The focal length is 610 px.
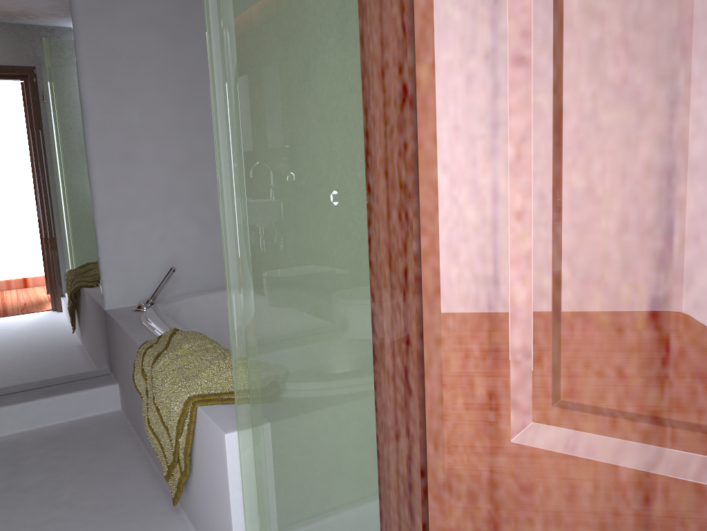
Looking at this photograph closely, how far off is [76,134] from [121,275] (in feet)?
2.28

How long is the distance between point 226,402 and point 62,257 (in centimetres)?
161

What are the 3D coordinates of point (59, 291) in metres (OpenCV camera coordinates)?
(-1.38, 0.12, 2.87)

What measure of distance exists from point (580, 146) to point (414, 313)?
0.23 meters

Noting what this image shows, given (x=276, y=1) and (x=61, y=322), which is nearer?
(x=276, y=1)

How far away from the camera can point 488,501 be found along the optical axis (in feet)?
1.86

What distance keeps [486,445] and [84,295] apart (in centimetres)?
275

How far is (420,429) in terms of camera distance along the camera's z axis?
2.09ft

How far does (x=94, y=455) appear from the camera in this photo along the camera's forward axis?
2434 mm

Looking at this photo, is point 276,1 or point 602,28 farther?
point 276,1

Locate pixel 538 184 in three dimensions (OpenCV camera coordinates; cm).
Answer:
(15, -7, 50)

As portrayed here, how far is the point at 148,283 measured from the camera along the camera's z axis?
3091 millimetres

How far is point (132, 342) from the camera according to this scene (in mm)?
2446

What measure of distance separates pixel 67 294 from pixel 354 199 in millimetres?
2371

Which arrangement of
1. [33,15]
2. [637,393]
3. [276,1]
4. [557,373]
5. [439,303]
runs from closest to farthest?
[637,393] → [557,373] → [439,303] → [276,1] → [33,15]

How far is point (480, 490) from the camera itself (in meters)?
0.57

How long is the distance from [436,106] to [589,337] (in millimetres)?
233

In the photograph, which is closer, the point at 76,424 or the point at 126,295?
the point at 76,424

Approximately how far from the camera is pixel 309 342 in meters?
1.15

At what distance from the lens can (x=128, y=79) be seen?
116 inches

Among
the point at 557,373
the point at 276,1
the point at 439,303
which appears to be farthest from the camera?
the point at 276,1

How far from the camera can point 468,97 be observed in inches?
20.4

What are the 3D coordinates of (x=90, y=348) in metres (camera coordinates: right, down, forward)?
(-1.27, 0.40, 2.96)
